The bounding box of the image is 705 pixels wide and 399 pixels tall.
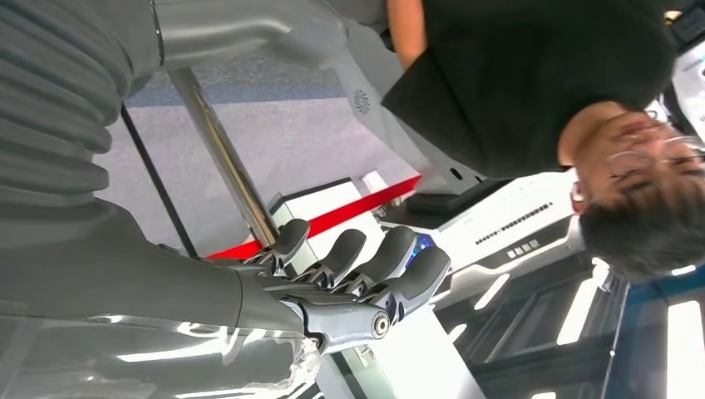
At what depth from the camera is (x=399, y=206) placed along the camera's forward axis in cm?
128.0

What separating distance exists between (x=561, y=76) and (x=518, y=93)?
0.226 ft

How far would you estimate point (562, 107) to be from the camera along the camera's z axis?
59.9 cm

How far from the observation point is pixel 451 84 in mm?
660

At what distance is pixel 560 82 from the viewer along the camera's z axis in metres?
0.589

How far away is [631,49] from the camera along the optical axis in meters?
0.578

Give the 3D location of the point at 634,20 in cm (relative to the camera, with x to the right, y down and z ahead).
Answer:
(46.2, -30.0, 57.7)

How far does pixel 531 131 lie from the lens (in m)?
0.629

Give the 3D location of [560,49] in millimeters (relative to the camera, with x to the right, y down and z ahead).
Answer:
(344, -255, 582)

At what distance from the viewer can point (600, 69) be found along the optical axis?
1.900 ft

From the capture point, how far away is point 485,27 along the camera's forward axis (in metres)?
0.618

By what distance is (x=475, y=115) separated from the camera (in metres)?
0.656

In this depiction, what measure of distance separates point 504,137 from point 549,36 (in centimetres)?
17.5

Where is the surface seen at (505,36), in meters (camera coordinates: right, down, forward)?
(0.263, -0.288, 0.607)

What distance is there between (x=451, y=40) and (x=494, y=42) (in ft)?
0.241

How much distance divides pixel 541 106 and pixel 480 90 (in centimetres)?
10.6
